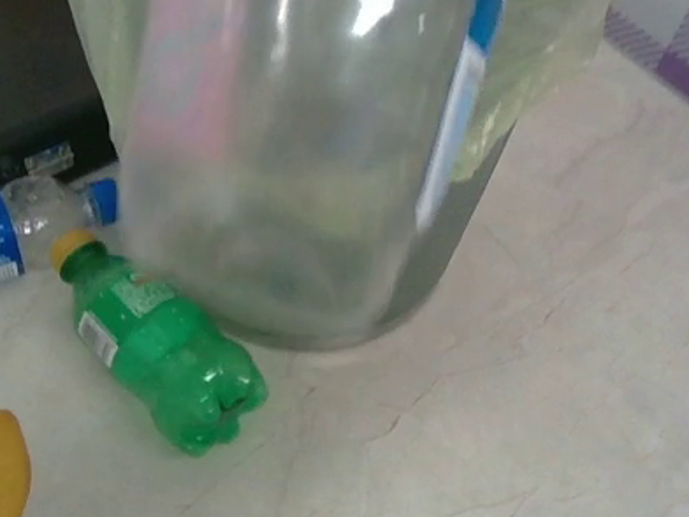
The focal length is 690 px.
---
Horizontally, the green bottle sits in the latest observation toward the left.
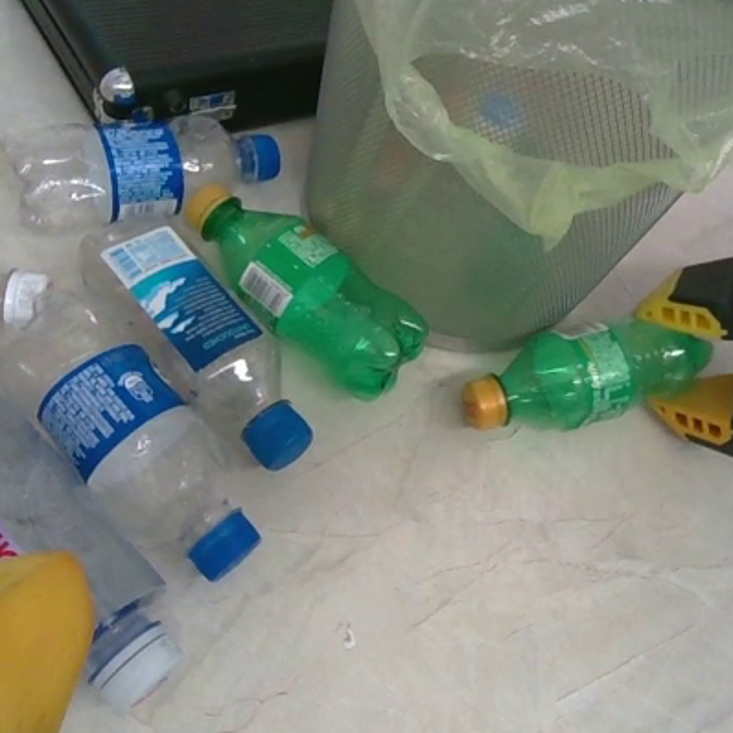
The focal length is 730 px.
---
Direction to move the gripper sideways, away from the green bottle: left.
